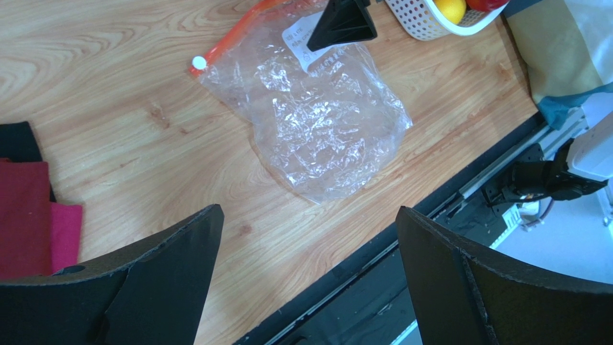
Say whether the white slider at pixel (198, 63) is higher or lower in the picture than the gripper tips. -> higher
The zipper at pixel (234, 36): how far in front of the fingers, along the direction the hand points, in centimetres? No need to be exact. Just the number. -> 31
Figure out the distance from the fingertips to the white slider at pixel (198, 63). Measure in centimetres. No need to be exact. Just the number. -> 31
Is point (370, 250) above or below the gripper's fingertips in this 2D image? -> below
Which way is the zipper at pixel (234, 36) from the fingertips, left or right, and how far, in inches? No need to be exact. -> left: 4
